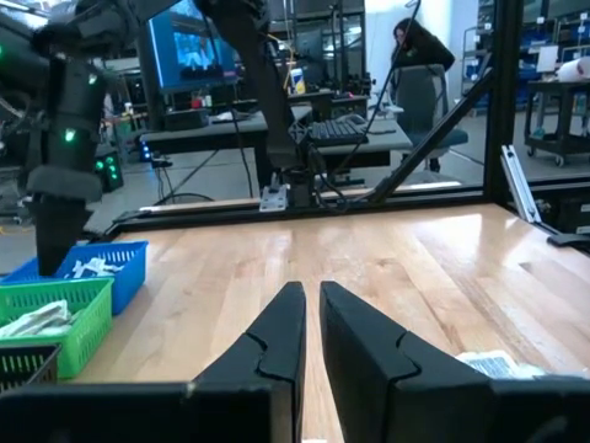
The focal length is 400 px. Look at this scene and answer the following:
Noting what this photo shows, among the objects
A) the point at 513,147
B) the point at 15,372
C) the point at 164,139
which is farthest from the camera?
the point at 164,139

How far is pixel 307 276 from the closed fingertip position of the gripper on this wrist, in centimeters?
42.6

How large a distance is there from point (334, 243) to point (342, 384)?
55.4 cm

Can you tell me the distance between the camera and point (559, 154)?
3763mm

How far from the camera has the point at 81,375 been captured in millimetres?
365

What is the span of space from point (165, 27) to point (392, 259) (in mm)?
944

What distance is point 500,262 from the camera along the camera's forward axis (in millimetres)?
528

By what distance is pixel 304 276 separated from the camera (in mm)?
534

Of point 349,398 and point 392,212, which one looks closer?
point 349,398

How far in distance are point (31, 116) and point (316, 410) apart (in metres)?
0.37

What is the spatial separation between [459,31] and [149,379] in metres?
4.49

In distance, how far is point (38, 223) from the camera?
0.34m

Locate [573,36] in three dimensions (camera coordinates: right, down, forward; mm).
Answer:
(2511, -1673, 3739)

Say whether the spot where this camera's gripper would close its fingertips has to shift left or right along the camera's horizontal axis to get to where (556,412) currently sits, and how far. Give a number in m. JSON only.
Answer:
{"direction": "right", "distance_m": 0.019}

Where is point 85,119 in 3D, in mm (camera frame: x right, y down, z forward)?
(-201, -97, 369)

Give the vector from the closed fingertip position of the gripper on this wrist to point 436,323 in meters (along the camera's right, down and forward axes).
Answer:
(0.140, 0.083, 0.301)

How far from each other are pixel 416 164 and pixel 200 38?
35.64 inches

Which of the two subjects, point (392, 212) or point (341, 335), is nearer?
point (341, 335)

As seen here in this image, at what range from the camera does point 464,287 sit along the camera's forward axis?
1.560 ft

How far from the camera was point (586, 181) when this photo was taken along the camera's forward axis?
0.78 m

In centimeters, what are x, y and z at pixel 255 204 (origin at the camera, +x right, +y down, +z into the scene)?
(-8.3, -3.4, 81.4)

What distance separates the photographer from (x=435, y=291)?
474mm

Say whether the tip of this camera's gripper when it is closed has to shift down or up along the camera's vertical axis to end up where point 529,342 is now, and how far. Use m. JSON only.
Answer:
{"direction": "down", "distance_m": 0.090}

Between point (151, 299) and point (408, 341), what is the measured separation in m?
0.48

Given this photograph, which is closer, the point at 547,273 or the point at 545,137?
the point at 547,273

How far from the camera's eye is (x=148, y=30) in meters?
1.04

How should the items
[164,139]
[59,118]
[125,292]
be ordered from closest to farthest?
[59,118] < [125,292] < [164,139]
